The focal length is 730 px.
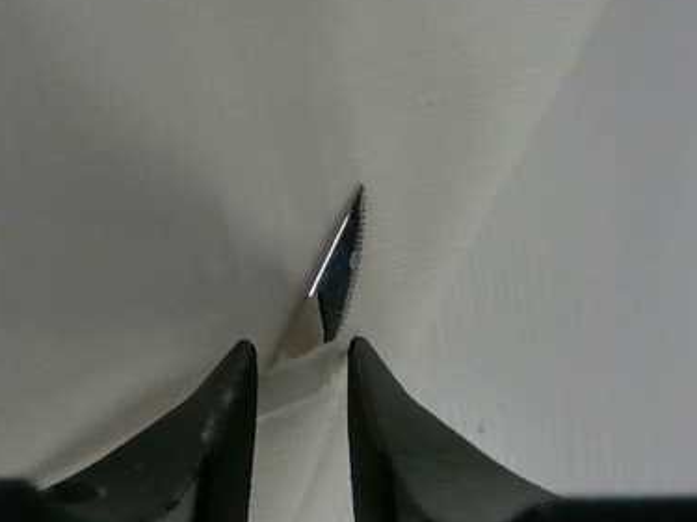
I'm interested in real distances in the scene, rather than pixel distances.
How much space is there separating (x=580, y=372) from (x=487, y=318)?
0.046 meters

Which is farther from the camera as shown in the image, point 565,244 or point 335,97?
point 565,244

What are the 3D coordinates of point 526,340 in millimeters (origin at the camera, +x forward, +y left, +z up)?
(208, -49, -22)

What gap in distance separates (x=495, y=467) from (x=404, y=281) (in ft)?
0.330

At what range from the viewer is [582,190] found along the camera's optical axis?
0.198 m

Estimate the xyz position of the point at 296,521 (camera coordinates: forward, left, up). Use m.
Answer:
(0.188, 0.014, -0.067)

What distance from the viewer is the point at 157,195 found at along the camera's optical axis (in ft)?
0.462

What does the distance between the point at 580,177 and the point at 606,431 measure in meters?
0.093

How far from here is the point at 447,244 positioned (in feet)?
0.595

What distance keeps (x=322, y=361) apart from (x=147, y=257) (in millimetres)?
51

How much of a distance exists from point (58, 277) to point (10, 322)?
0.012 metres

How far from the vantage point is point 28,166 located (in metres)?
0.127

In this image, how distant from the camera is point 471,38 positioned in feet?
0.539

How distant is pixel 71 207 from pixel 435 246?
0.285 ft

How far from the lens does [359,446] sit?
123 millimetres

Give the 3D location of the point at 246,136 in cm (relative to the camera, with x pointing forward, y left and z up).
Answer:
(14.6, 2.1, 2.5)

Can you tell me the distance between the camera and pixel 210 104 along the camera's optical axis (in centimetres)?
14.0

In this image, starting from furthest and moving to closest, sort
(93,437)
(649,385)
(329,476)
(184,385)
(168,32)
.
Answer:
(649,385) → (329,476) → (93,437) → (168,32) → (184,385)

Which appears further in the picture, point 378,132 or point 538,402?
point 538,402

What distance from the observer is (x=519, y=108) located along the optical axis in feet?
0.584

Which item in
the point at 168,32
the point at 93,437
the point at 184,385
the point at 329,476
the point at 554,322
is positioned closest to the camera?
the point at 184,385

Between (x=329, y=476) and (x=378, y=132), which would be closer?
(x=378, y=132)

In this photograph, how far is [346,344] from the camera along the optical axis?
0.577ft
